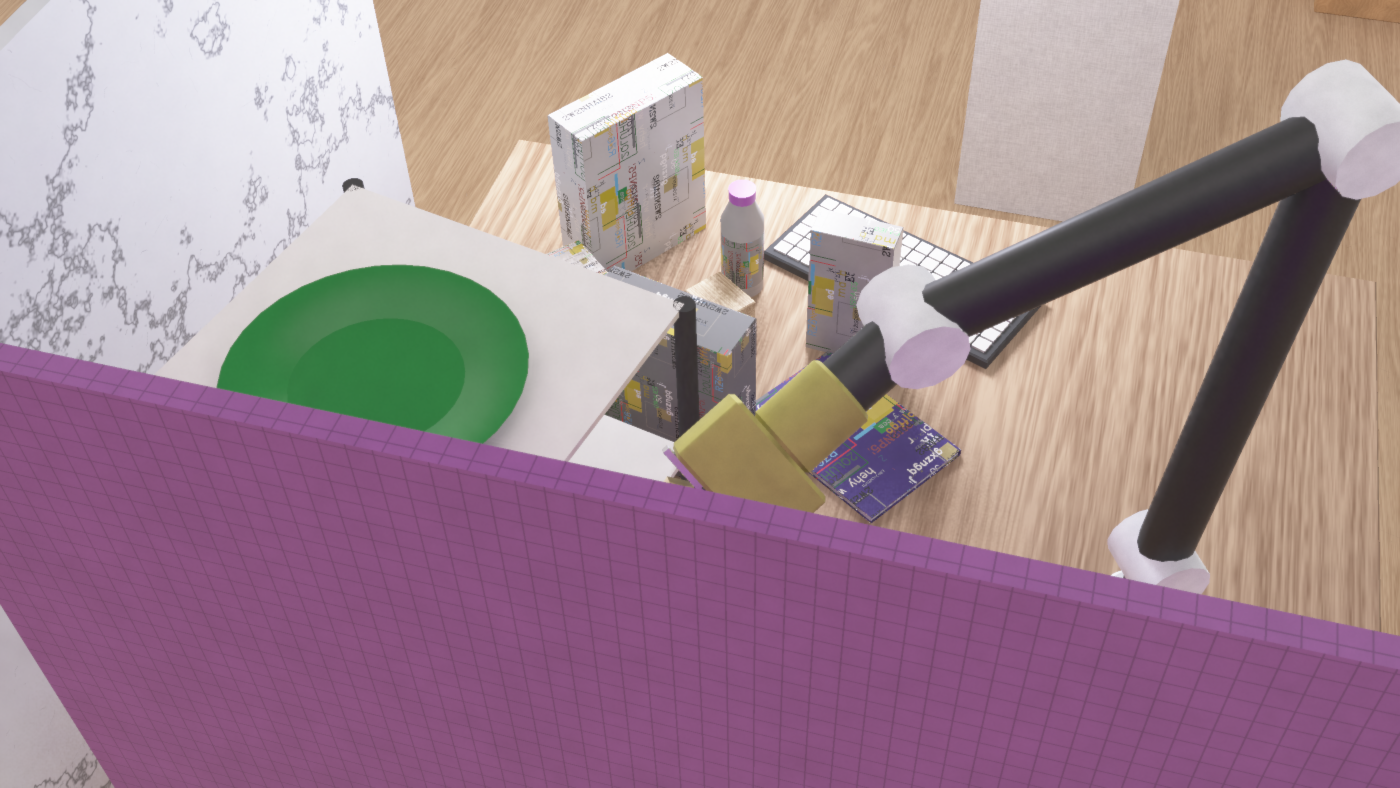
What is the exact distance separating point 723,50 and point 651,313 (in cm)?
232.0

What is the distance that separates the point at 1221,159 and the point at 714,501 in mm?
472

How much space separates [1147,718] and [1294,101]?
458 mm

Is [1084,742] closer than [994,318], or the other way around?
[1084,742]

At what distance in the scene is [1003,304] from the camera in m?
1.112

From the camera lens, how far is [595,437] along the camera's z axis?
137.8cm

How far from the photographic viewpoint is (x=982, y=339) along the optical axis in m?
1.685

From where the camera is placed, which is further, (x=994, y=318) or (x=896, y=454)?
(x=896, y=454)

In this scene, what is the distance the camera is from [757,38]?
3464 millimetres

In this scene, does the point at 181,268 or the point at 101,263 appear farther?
the point at 181,268

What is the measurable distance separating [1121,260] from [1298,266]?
129mm

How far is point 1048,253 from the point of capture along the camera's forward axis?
109.4 centimetres

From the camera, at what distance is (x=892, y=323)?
1.131 meters

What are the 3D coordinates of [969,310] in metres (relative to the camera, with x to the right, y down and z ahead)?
(0.196, -0.061, 1.119)

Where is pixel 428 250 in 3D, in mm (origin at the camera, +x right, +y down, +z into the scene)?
(-227, -120, 1284)

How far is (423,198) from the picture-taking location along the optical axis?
10.216 ft

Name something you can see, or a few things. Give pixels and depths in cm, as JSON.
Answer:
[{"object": "bottle", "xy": [743, 238], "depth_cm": 169.3}, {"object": "box", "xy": [844, 273], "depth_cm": 160.4}]

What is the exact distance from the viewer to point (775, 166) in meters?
3.158
